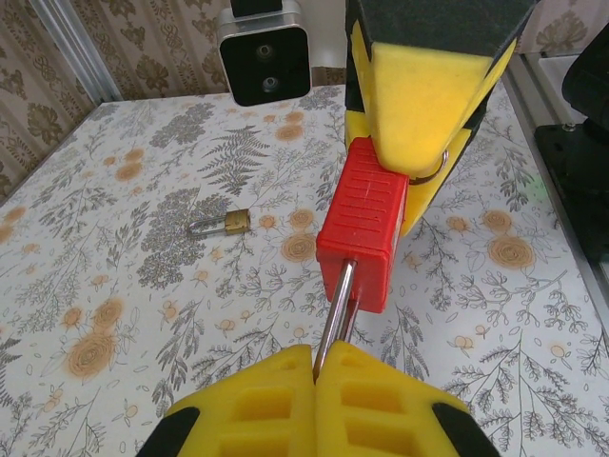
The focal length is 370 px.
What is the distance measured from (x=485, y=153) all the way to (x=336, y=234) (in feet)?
1.34

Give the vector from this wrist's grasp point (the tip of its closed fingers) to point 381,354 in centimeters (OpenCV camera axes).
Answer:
(5.7, 6.7, 20.5)

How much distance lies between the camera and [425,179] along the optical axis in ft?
0.51

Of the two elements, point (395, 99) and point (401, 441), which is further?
point (395, 99)

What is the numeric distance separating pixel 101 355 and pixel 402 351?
269 mm

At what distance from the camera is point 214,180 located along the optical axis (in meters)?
0.49

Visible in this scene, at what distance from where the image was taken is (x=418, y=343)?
300 millimetres

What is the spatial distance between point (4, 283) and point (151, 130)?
0.30 metres

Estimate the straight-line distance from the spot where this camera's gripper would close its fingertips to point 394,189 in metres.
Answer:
0.05

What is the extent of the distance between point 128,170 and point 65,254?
0.15 m

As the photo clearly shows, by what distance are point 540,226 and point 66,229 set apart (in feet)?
1.78

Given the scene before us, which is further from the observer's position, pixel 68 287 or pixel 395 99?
pixel 68 287

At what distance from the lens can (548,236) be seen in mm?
350

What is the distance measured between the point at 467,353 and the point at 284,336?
0.489 ft

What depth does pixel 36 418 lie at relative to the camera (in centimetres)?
30.5

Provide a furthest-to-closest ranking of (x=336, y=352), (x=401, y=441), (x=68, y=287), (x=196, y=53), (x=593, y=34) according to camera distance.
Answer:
(x=196, y=53) > (x=593, y=34) > (x=68, y=287) > (x=336, y=352) > (x=401, y=441)

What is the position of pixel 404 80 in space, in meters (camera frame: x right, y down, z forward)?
(0.028, -0.043, 0.107)

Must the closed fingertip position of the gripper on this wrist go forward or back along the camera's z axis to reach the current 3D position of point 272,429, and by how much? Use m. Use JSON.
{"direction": "back", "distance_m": 0.035}

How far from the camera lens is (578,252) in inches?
13.13

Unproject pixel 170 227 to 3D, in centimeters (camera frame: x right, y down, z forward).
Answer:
(-16.2, -0.2, 43.9)

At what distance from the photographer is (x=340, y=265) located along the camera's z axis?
10.6 cm

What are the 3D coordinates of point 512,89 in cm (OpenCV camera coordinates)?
(29.3, -20.0, 52.5)

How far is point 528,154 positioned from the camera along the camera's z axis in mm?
430

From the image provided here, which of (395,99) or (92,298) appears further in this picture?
(92,298)

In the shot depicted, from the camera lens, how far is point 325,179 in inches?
17.90

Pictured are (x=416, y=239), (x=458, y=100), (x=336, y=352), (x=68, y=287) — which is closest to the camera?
(x=336, y=352)

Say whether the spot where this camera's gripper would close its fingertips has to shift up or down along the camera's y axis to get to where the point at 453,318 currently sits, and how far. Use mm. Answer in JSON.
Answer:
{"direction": "down", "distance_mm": 41}
